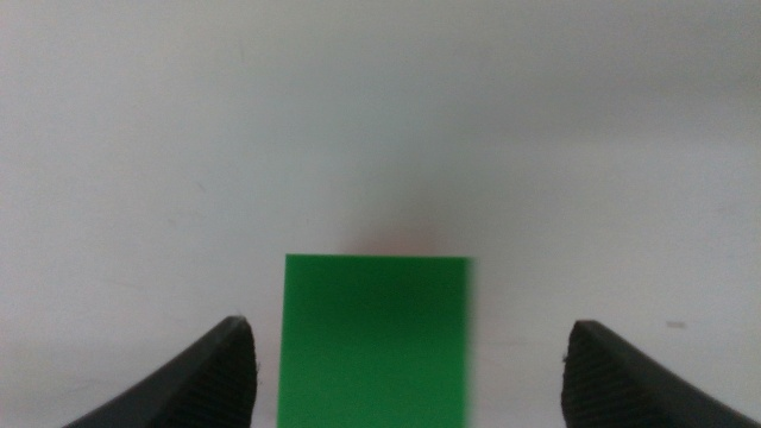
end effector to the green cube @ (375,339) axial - 2.1 cm
